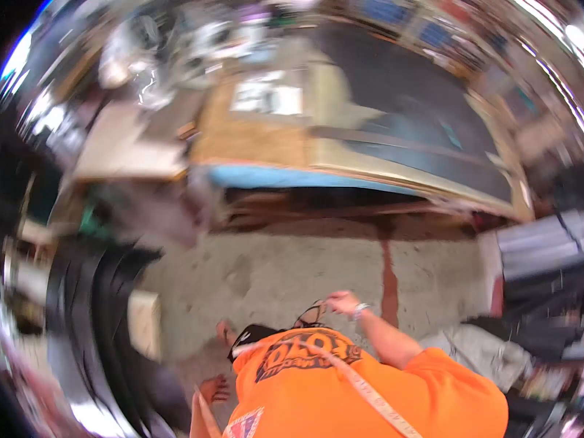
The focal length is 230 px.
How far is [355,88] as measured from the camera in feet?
3.828

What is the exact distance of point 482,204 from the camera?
0.943 meters

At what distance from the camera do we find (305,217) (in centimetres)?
130.4

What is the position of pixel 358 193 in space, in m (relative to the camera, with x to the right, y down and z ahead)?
(0.352, -0.138, 1.147)

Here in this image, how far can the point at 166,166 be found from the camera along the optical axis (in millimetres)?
615

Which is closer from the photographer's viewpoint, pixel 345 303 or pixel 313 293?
pixel 345 303

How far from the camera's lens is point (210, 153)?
62.8 centimetres

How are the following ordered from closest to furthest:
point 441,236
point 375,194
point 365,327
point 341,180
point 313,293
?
1. point 365,327
2. point 341,180
3. point 375,194
4. point 313,293
5. point 441,236

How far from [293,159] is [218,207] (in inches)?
20.06

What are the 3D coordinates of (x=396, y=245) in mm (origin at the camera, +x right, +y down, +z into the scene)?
(803, 199, 1598)

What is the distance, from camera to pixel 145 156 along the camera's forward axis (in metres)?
0.601

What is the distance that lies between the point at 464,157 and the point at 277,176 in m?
0.992

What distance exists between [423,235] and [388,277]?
1.680 feet

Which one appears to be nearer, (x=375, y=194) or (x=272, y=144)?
(x=272, y=144)

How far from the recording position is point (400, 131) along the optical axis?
80.3cm

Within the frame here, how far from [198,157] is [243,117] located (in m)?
0.200

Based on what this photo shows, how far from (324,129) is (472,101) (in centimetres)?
151.0

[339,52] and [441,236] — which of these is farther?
[441,236]

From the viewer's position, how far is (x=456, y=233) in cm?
174.0

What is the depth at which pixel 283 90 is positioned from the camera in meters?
0.747

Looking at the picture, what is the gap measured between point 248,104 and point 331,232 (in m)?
0.998

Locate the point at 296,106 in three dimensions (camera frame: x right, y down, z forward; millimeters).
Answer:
(11, -404, 737)

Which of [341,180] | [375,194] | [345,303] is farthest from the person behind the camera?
[375,194]
